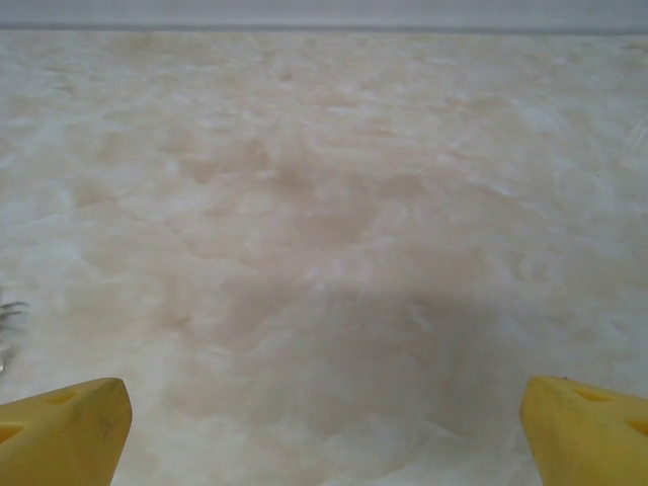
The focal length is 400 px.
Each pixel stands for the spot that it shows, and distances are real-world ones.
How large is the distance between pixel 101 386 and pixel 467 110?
34.1 cm

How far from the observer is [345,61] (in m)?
0.395

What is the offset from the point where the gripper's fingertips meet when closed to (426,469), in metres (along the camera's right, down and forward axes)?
(0.049, 0.073, 0.099)

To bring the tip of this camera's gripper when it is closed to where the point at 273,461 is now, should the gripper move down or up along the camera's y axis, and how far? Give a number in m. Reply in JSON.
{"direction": "down", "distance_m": 0.072}

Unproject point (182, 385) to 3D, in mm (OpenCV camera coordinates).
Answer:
(-80, 78, 224)

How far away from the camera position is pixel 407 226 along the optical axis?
0.903 ft

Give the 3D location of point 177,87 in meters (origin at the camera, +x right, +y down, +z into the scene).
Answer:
(-0.144, -0.157, 0.389)

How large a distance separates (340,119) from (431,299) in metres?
0.182

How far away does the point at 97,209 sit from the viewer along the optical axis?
304mm

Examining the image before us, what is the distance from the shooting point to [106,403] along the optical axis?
8.6 centimetres

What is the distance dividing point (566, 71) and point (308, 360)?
1.158ft

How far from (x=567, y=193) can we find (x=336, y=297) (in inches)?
7.23

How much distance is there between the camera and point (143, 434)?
0.210 metres

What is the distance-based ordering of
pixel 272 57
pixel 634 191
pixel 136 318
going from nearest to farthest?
pixel 136 318 → pixel 634 191 → pixel 272 57

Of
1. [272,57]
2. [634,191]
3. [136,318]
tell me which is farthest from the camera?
[272,57]

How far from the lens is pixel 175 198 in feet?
1.001

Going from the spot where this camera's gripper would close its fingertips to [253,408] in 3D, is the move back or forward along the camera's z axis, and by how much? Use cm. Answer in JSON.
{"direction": "forward", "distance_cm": 12.1}

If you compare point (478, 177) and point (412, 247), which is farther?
point (478, 177)

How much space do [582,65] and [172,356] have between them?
42.6 centimetres

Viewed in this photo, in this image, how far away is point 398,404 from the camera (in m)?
0.210

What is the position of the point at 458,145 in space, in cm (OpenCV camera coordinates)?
(10.7, -8.2, 31.8)

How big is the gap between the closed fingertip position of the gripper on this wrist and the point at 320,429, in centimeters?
12.7

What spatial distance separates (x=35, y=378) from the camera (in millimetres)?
231

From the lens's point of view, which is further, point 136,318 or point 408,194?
point 408,194

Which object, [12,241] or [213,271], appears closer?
[213,271]

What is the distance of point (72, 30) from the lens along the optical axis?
0.473 m

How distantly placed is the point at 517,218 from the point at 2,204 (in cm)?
39.3
